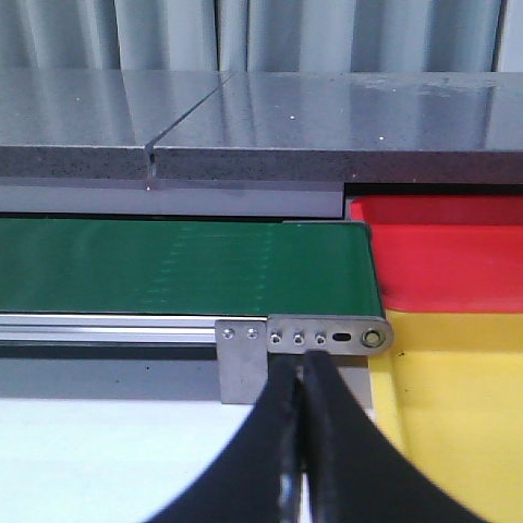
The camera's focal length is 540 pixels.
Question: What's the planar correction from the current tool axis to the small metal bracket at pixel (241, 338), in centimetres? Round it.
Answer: Go 4 centimetres left and 10 centimetres down.

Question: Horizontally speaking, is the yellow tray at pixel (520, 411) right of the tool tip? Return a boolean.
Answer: True

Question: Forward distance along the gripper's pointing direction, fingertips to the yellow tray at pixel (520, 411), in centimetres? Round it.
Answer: Approximately 20 centimetres.

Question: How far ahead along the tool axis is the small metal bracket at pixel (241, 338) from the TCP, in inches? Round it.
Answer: Around 8 inches to go.

